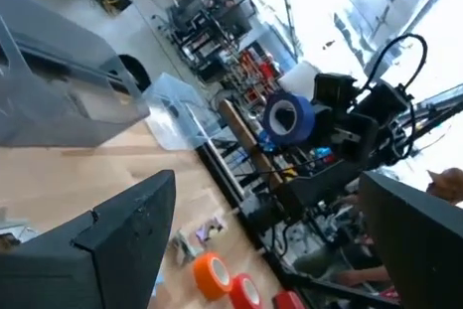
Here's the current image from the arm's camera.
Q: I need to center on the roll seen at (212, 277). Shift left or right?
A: left
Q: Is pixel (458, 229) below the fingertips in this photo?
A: yes
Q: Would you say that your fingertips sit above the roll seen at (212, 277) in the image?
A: yes
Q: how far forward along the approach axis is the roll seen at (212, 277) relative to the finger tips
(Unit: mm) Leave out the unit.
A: 251
